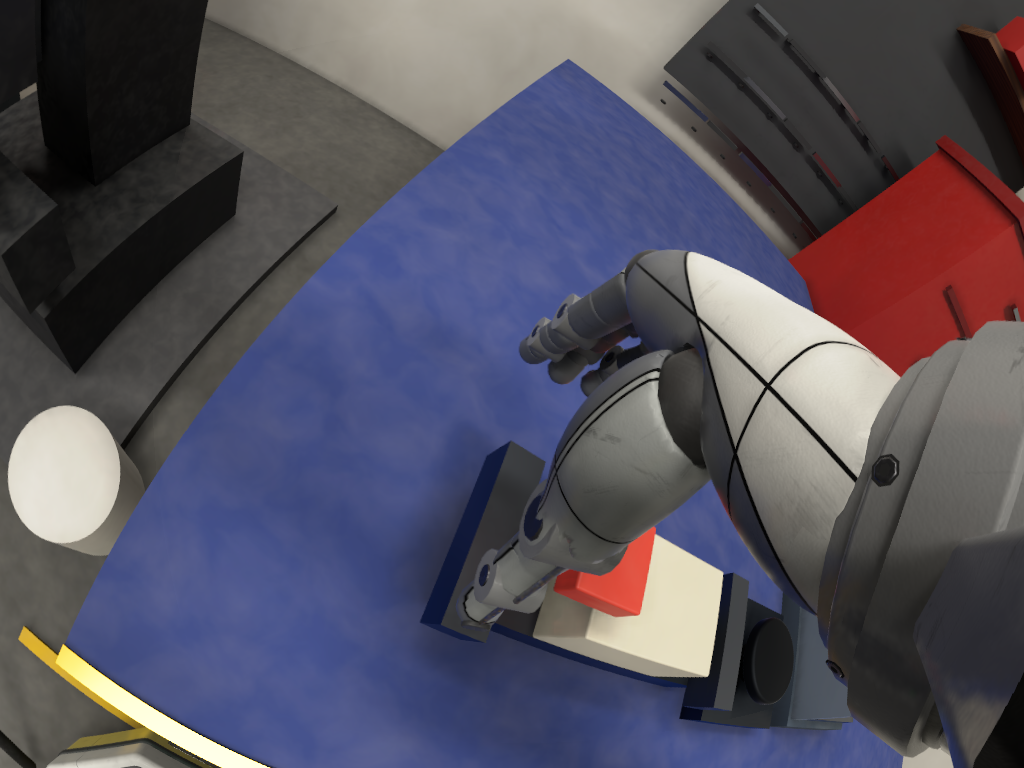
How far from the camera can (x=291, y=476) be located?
0.945 ft

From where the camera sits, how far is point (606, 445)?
0.293 feet

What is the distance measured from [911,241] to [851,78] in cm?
64.1

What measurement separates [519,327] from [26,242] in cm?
79.6

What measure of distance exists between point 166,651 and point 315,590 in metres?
0.11

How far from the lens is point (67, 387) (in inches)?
29.62

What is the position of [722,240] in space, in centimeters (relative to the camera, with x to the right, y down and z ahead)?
(48.6, -33.2, 94.6)

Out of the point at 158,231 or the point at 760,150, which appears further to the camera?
the point at 760,150

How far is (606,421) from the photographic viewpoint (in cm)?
9.0

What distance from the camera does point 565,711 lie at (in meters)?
0.31

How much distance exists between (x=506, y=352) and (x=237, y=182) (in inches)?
45.92

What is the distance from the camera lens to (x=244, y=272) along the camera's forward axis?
1.16m

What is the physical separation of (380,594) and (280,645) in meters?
0.08

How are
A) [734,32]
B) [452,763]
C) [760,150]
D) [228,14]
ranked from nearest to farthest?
[452,763] → [734,32] → [760,150] → [228,14]

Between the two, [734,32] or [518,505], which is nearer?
[518,505]

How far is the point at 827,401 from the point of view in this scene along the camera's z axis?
0.05 metres

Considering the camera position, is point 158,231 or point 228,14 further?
point 228,14

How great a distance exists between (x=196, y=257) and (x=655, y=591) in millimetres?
1398

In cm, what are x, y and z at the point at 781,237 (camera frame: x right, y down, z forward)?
(121.5, -66.1, 174.5)

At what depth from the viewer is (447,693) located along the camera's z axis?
0.27m

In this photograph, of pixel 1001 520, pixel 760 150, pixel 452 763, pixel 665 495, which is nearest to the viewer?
pixel 1001 520

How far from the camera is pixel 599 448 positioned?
9.0 cm

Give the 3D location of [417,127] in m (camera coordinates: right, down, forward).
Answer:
(-0.446, -1.210, 1.897)
